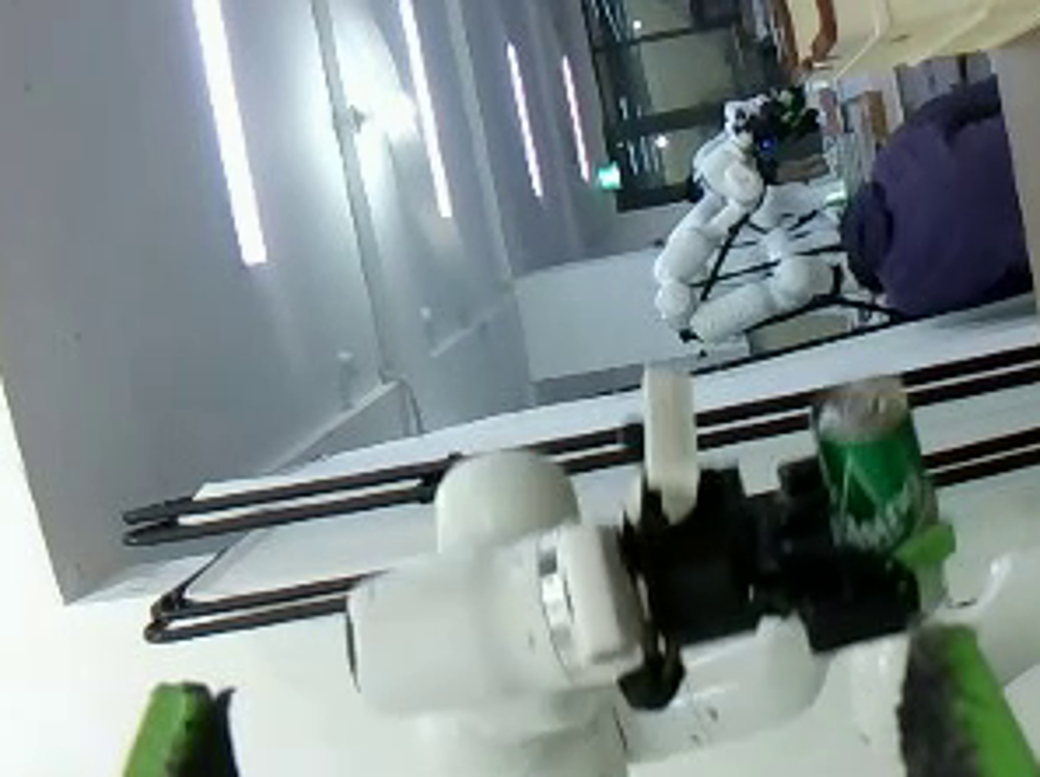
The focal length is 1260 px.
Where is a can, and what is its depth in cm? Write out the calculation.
Position in the image: (859, 421)
Opposite edges: (856, 381), (892, 553)
Apparent size = √((892 − 856)² + (553 − 381)²) = 176 px
Physical size ≈ 9.1 cm
Depth = focal length × physical size ÷ apparent size = 1260 × 9.1 ÷ 176 = 65.1 cm
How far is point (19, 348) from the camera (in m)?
2.427
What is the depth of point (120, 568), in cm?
261.9
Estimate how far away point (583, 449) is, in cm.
191.7
